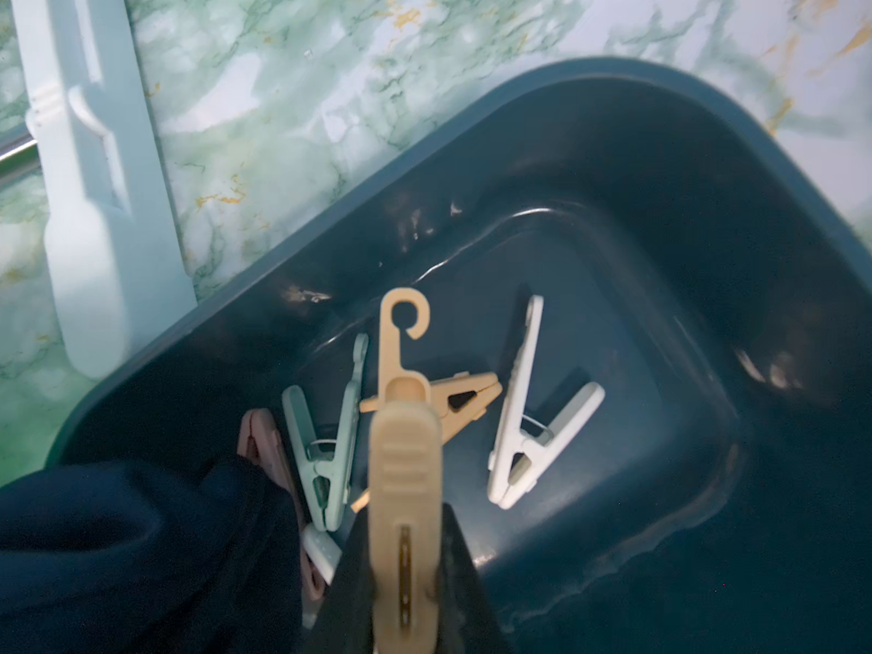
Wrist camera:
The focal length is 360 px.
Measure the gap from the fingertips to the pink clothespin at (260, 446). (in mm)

82 mm

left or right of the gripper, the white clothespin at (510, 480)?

right

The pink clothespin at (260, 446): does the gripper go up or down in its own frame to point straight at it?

down

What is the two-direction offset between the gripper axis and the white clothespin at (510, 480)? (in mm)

right: 48 mm; down: 29 mm

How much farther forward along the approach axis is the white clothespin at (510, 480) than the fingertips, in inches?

1.6 in

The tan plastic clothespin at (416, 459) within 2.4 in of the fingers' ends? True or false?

true

